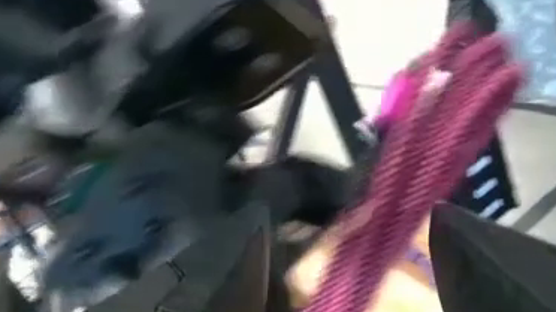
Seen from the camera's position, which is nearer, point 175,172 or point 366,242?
point 366,242

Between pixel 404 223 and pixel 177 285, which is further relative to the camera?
pixel 404 223

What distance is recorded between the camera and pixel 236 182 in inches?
6.25

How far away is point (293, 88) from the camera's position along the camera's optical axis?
0.613m

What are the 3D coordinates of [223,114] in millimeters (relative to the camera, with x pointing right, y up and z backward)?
(-19, 15, -174)

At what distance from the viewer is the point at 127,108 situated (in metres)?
0.151

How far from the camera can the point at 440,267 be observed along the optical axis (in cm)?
9.7

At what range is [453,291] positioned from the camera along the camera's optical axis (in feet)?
0.298

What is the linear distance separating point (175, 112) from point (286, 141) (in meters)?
0.458

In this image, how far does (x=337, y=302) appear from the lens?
4.41 inches

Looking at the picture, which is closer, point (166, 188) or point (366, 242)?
point (366, 242)

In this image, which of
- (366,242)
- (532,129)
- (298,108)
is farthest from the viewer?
(532,129)

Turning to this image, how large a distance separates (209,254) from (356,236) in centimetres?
4.3

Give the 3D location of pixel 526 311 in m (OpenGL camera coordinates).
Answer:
(0.036, -0.022, -0.067)

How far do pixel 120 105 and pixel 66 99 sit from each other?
0.028m

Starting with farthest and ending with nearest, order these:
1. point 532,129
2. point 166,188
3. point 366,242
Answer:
point 532,129 > point 166,188 > point 366,242

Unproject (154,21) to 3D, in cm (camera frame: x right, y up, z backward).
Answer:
(-4.0, 4.5, -16.3)

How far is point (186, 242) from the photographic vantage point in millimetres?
137

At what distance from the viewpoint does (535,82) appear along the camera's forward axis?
101.43 inches

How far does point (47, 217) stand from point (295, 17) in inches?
3.84

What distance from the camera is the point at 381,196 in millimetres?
107

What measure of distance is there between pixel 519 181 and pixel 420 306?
68.01 inches

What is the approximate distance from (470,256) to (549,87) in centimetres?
288.1
